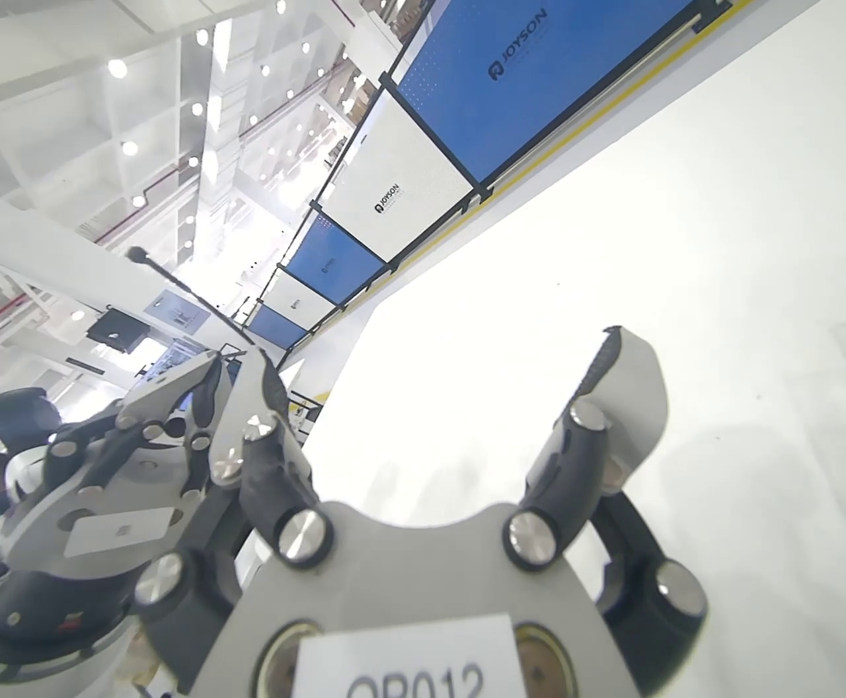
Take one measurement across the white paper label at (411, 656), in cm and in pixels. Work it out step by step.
Physical span ≈ 3.3 cm
Opposite edges: (297, 656), (517, 656)
Span in pixels = 517 - 297 = 220 px
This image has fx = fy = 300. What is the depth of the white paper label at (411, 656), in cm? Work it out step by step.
Distance from the camera = focal length * physical span / span in pixels = 300 * 3.3 / 220 = 4.5 cm
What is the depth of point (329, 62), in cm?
543.7
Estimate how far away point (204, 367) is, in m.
0.171
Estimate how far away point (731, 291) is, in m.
0.191
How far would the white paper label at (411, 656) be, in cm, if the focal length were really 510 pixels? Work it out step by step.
Distance from the camera = focal length * physical span / span in pixels = 510 * 3.3 / 220 = 7.7 cm
